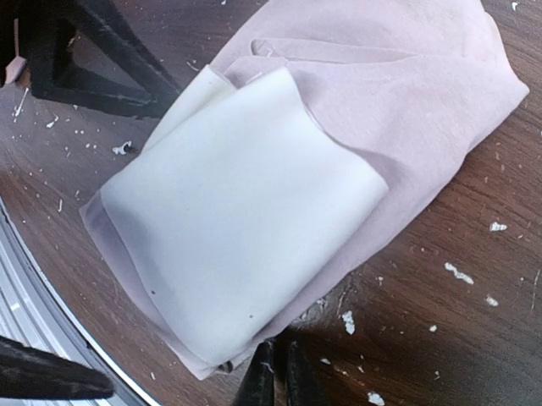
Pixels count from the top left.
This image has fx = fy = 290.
<question>What is the lateral distance, with direction, from the gripper tips to the pink cloth at (407, 82)? In centimeters, please.</question>
<answer>Approximately 4.0cm right.</answer>
<question>How far past the fingertips, in the pointing direction, is the pink cloth at (407, 82)? In centimeters, please.</question>
<answer>2.4cm or so.</answer>
<question>camera image wise should i go up or down to be aiming at the pink cloth at (407, 82)</question>
<answer>Looks like up.</answer>
